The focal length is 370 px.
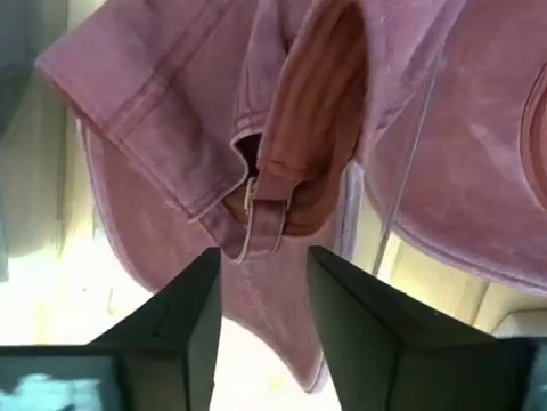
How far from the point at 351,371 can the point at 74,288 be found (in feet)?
0.755

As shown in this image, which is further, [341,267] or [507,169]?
[507,169]

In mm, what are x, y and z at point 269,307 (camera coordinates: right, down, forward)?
(-3, 53, 195)

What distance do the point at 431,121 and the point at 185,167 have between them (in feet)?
0.404

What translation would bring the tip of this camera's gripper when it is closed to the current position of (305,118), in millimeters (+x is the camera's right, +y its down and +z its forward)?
(12, -49, 24)

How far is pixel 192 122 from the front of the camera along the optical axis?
17.9cm

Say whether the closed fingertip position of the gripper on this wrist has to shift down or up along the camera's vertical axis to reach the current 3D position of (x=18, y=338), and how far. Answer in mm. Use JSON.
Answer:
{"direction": "down", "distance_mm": 84}

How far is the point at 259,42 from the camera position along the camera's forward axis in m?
0.151

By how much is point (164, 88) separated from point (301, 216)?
88mm

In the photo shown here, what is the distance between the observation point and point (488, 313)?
0.767 ft

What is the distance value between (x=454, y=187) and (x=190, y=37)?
14.8 cm

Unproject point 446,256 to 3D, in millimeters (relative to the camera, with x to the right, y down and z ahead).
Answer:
(78, 23, 177)

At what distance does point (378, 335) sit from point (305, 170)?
0.302 feet

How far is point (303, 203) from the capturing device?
0.162 metres

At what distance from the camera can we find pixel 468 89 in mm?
187

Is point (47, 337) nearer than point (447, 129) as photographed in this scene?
No

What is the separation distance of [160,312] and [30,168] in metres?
0.196

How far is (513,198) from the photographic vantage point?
0.620ft

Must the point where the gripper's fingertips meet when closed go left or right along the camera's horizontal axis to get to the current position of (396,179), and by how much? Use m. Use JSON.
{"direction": "right", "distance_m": 0.059}

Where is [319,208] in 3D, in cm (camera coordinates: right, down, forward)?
(1.8, 0.1, 15.3)

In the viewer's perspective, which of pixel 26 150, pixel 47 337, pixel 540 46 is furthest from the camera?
pixel 47 337

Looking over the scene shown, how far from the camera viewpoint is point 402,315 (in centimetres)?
6.9

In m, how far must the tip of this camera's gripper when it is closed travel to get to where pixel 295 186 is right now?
0.060

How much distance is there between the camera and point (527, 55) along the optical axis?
0.178 meters

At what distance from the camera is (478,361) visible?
4.6 cm

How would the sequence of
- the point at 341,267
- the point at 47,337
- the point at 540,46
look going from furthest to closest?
the point at 47,337 → the point at 540,46 → the point at 341,267

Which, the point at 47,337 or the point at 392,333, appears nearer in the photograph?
the point at 392,333
